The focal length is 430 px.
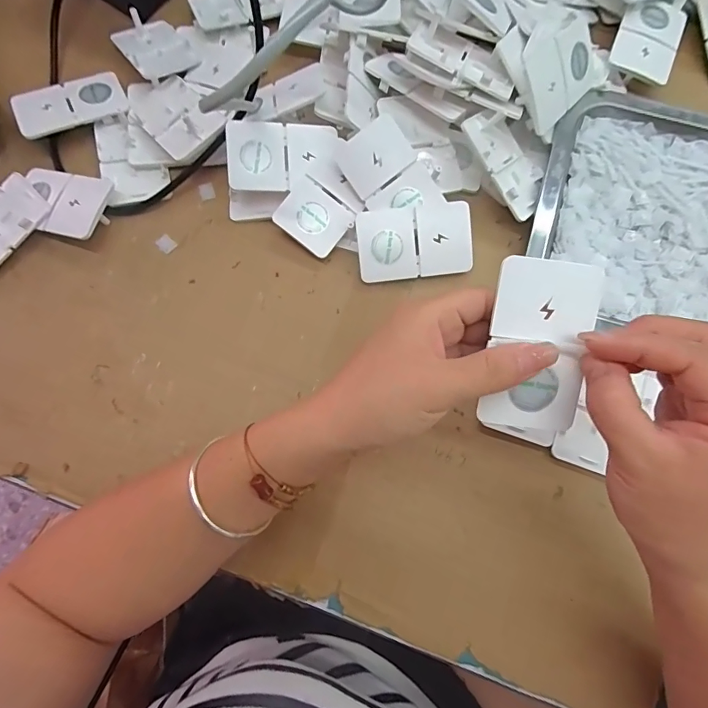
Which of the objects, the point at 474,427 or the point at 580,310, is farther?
the point at 474,427

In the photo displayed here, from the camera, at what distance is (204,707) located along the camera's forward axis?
0.204 meters

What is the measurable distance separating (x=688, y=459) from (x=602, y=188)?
247mm

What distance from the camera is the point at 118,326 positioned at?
33.0 cm

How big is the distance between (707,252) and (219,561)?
415 millimetres

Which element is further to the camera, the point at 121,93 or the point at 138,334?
the point at 121,93

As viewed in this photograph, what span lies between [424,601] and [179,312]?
27.2 centimetres

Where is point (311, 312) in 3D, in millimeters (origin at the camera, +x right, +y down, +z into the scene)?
(-33, -32, 333)

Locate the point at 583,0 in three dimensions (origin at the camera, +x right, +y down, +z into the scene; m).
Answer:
(0.205, -0.316, 0.384)

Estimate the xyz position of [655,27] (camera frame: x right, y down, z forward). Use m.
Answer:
(0.265, -0.288, 0.378)

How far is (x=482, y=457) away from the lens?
0.305 metres

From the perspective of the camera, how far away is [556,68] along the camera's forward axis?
0.327m

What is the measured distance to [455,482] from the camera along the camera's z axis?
11.85 inches

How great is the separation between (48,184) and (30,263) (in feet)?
0.220

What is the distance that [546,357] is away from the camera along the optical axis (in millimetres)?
202

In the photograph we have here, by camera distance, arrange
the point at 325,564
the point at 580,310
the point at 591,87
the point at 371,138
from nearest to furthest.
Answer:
1. the point at 580,310
2. the point at 325,564
3. the point at 371,138
4. the point at 591,87

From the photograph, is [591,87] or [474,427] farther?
[591,87]

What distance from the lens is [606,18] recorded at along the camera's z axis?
0.401 m

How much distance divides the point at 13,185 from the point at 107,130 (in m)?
0.087

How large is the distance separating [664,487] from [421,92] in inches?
12.29

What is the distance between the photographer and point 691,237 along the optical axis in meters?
0.337

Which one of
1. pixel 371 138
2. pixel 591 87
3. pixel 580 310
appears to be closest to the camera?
pixel 580 310

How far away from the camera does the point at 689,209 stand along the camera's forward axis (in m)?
0.339
